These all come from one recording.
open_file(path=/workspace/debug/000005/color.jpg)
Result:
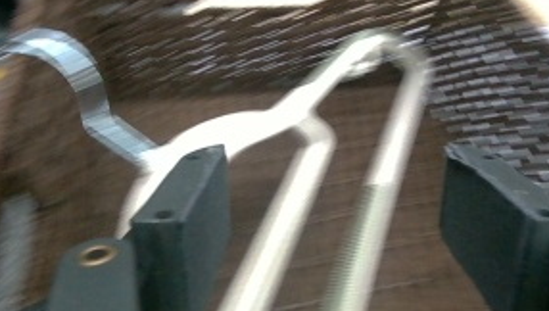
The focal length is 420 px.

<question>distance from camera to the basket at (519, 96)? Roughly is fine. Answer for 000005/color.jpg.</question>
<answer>Close to 231 mm.</answer>
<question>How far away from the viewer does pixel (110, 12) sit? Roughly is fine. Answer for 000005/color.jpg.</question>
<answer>Roughly 267 mm.</answer>
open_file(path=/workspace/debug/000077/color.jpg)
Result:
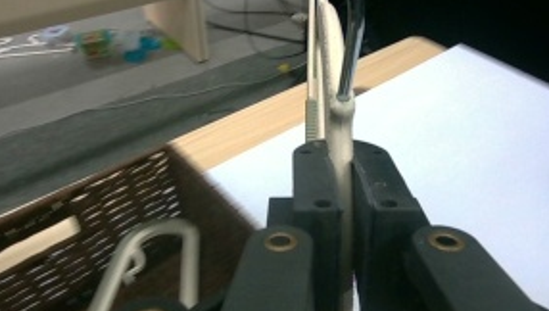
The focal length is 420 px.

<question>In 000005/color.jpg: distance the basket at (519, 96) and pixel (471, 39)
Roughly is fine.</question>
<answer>The distance is about 60 mm.</answer>
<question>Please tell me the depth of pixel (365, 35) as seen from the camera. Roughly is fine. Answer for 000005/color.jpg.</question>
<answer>315 mm, roughly.</answer>
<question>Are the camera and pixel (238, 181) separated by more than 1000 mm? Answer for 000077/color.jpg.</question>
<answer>No</answer>
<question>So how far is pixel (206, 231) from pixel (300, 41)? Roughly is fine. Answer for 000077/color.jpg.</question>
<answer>~1760 mm</answer>
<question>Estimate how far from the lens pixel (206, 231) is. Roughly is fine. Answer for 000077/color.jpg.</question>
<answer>Depth: 387 mm.</answer>
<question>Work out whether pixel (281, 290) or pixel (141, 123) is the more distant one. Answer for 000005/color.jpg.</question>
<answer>Pixel (141, 123) is deeper.</answer>
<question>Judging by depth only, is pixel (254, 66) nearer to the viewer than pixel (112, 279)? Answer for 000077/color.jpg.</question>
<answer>No</answer>
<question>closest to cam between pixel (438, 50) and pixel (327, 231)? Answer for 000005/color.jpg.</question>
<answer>Pixel (327, 231), I think.</answer>
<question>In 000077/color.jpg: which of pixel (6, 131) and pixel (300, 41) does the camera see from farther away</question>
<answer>Pixel (300, 41) is the more distant one.</answer>
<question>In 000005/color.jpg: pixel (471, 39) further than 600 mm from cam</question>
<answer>No</answer>
